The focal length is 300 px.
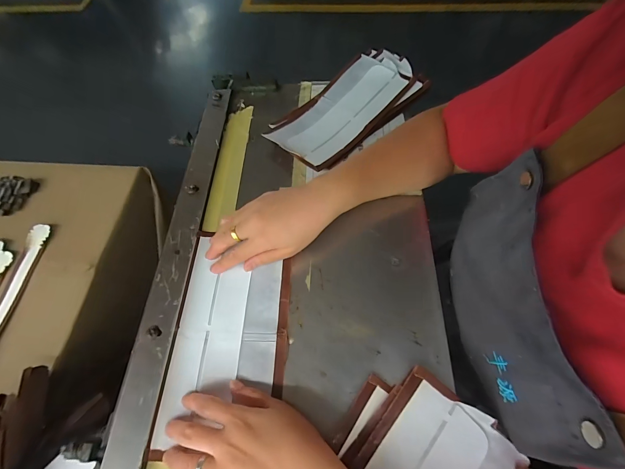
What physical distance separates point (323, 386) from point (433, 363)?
109 millimetres

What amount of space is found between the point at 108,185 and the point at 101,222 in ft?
0.285

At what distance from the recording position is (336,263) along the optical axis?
350 mm

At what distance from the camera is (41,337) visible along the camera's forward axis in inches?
18.60

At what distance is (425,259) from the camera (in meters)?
0.349

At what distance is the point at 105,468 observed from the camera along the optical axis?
26.1cm

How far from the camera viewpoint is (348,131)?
1.417 feet

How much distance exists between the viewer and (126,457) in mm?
266

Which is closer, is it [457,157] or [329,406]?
[329,406]

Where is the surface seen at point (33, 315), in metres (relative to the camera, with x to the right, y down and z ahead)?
(-0.450, 0.132, 0.488)

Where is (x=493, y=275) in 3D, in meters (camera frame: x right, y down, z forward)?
(0.149, 0.034, 0.250)

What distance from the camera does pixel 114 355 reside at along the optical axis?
54.4 cm

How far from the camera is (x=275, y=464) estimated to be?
225 millimetres

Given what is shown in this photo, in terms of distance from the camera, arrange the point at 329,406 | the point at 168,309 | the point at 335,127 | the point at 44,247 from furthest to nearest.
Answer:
the point at 44,247
the point at 335,127
the point at 168,309
the point at 329,406

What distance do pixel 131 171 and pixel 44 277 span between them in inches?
9.52

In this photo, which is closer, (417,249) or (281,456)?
(281,456)

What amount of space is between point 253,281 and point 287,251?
0.177 ft

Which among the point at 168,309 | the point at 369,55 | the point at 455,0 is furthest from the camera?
the point at 455,0

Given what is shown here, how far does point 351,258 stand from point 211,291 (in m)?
0.164

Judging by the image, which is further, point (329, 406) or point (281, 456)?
point (329, 406)

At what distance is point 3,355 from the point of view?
46.2 cm

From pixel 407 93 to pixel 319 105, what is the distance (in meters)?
0.131

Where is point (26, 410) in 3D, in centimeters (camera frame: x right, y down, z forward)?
(-36.3, 22.3, 38.3)
